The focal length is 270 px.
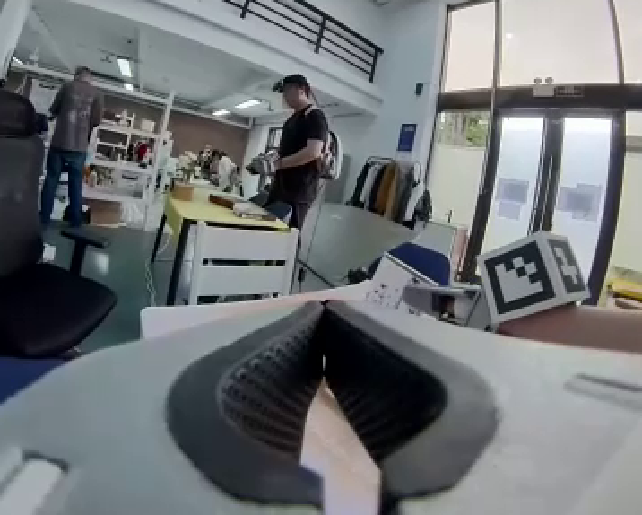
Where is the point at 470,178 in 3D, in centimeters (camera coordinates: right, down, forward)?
(209.6, -99.5, 336.3)

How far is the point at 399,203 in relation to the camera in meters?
3.64

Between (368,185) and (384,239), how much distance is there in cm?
118.9

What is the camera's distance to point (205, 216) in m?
1.44

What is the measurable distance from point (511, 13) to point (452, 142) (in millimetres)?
2241

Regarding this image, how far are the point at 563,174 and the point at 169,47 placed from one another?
212.38 inches

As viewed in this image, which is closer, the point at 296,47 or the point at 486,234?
the point at 296,47

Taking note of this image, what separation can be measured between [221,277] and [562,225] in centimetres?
360.2

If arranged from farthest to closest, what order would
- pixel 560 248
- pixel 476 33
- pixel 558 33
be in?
1. pixel 476 33
2. pixel 558 33
3. pixel 560 248

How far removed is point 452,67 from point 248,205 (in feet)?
12.73

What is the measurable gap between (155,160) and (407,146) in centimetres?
358.3

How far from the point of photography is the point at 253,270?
95.8 cm

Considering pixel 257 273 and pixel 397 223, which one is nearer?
pixel 257 273

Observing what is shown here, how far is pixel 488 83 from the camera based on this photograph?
9.484 feet

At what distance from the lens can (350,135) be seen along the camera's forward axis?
4811 millimetres

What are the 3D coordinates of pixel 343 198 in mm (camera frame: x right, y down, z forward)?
(427, -1105, 5040)

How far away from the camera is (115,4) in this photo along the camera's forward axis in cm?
158.4

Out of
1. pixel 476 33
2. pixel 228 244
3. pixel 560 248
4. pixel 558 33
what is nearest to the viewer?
pixel 560 248

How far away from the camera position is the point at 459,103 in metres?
3.25

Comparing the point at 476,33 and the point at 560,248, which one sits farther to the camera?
the point at 476,33

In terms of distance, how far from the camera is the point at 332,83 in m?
3.48

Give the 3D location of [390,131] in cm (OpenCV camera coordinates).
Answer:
(118.0, -205.3, 409.3)

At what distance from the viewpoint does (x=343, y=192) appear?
5020 millimetres
